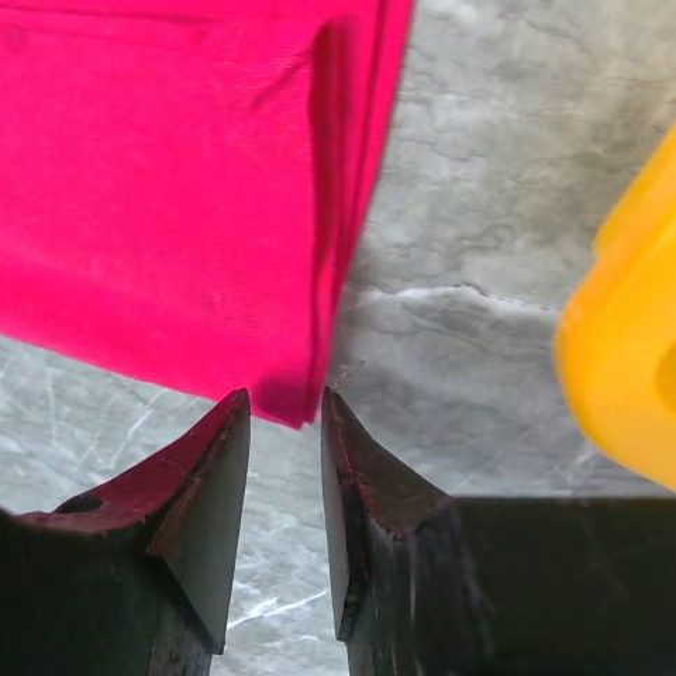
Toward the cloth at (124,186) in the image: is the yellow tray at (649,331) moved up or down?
Up
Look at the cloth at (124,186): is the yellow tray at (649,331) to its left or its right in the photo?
Right
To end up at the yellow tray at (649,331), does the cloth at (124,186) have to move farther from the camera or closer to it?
Closer
